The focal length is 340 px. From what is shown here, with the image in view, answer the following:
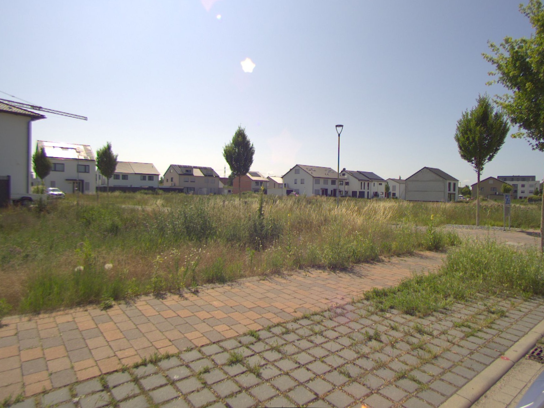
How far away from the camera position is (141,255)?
643cm

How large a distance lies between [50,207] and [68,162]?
42.3 m

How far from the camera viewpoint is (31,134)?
2460 cm

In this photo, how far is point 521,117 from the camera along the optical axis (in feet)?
24.9

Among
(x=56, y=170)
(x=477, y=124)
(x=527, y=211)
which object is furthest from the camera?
(x=56, y=170)

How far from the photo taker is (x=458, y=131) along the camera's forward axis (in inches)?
633

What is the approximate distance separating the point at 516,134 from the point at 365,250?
4.76m

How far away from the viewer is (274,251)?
701cm

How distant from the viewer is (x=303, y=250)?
7.13 meters

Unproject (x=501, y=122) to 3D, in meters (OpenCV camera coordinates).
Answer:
(10.18, -3.47, 14.50)

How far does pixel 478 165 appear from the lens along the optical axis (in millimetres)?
15783

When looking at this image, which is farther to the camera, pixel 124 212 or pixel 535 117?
pixel 124 212

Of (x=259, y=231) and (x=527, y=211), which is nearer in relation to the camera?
(x=259, y=231)

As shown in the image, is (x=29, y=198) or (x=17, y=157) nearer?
(x=29, y=198)

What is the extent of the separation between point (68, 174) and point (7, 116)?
37.5 meters

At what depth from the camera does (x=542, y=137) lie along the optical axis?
704 cm

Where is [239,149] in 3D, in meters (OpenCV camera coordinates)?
(-2.21, -3.61, 23.28)

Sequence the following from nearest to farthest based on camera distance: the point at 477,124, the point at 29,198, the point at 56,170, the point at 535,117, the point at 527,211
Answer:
1. the point at 535,117
2. the point at 477,124
3. the point at 527,211
4. the point at 29,198
5. the point at 56,170

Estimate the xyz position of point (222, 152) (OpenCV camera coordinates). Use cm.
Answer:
(-352, -356, 2413)

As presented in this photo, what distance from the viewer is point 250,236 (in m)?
8.26

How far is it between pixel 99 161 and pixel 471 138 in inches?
1260

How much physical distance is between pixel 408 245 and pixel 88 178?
203 feet

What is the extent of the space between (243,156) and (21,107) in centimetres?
1594
